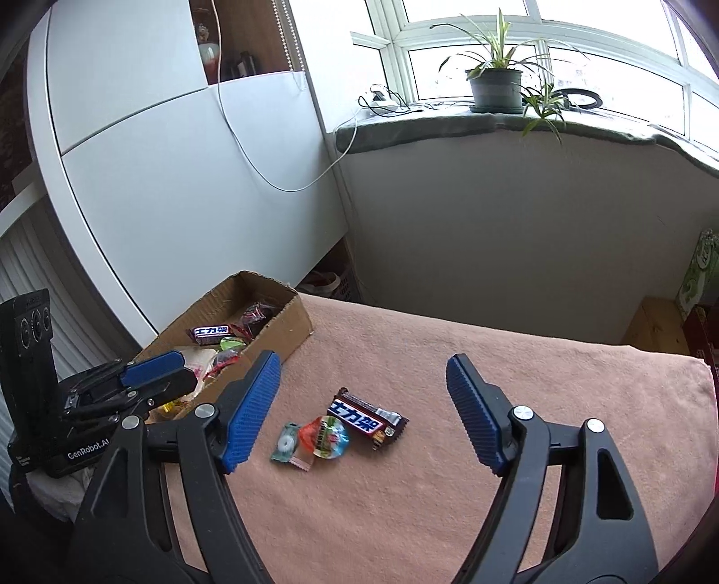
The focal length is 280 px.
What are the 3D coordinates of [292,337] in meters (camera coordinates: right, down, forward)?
(-0.086, 0.066, 0.333)

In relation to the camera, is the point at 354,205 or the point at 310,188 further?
the point at 354,205

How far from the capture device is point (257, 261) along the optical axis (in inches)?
22.88

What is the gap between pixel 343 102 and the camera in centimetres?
72.6

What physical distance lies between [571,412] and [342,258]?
810mm

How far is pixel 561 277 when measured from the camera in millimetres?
607

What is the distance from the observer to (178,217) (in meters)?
0.399

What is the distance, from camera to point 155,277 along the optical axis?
37.4cm

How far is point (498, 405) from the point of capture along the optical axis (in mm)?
74

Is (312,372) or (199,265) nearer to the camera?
(312,372)

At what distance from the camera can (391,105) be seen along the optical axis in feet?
2.799

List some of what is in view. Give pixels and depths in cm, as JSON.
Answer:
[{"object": "potted plant", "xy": [494, 85], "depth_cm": 46.0}, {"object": "green mint candy", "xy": [285, 447], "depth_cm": 23.3}, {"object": "white cabinet", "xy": [179, 179], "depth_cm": 38.3}, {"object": "pink cloth", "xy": [539, 382], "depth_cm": 22.8}, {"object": "chocolate bar", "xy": [366, 418], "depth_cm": 23.4}]

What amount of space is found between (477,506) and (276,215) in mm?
635

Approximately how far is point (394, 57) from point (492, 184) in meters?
0.980

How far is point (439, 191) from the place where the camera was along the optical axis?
648 millimetres

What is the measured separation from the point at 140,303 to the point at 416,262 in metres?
0.720

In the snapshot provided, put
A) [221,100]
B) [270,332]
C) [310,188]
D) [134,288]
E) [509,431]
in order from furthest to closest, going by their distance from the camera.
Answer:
[310,188] → [221,100] → [134,288] → [270,332] → [509,431]

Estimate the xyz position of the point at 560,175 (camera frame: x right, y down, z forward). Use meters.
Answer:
(0.445, -0.244, 0.467)
